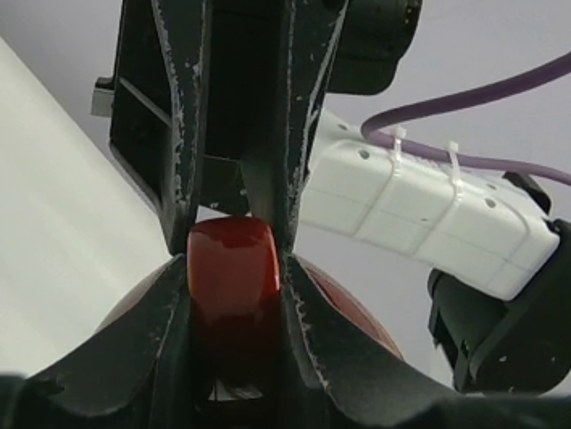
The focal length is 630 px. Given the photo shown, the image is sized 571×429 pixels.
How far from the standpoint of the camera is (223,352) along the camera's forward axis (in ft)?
0.368

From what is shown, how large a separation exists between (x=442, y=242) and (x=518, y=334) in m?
0.078

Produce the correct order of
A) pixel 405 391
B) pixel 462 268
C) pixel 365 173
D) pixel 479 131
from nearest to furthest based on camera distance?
pixel 405 391, pixel 365 173, pixel 462 268, pixel 479 131

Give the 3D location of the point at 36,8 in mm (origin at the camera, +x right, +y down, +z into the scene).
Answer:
(-308, -254, 743)

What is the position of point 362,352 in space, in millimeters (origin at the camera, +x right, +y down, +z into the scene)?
(10, 19, 88)

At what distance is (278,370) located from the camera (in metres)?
0.110

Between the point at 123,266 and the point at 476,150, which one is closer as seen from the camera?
the point at 123,266

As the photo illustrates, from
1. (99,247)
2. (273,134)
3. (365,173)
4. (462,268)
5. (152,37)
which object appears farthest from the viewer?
(99,247)

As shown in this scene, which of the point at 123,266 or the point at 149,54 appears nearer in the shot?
the point at 149,54

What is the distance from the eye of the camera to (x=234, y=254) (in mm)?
117

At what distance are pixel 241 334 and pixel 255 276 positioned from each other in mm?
11

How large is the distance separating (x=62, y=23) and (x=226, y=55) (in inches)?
25.54

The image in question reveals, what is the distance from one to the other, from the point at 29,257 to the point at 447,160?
34.5 cm

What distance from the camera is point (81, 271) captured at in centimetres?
56.7

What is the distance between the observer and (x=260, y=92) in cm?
18.0

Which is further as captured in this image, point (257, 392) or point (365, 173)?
point (365, 173)

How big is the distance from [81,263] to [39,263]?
0.057m

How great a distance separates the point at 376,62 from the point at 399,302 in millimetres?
605

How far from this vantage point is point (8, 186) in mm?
548

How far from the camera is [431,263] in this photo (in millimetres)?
385

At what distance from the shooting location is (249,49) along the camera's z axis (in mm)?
186

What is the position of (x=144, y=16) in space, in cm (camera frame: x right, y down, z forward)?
(-4.5, -6.2, 19.3)

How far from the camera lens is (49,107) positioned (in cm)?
69.5
